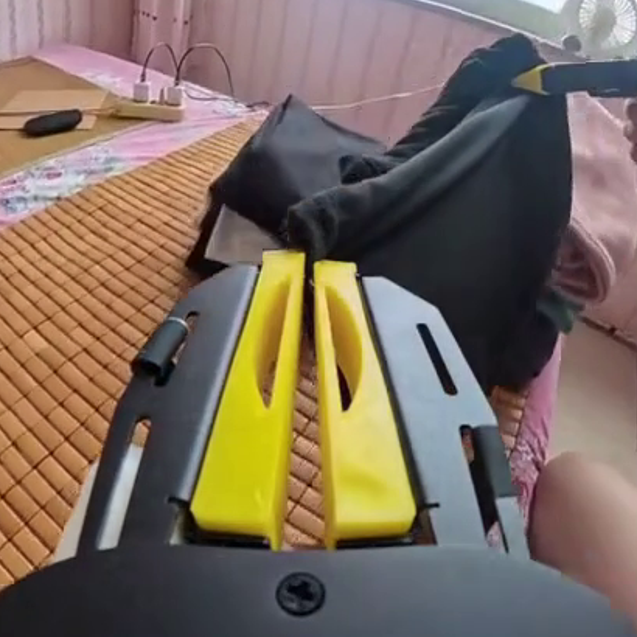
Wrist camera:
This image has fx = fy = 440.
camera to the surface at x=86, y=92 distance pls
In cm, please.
96.4
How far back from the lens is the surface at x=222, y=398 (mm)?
81
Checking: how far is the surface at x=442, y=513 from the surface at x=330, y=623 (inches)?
1.0
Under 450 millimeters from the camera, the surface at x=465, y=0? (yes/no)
no
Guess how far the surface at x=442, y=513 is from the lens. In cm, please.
6.6
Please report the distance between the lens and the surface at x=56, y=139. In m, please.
0.778
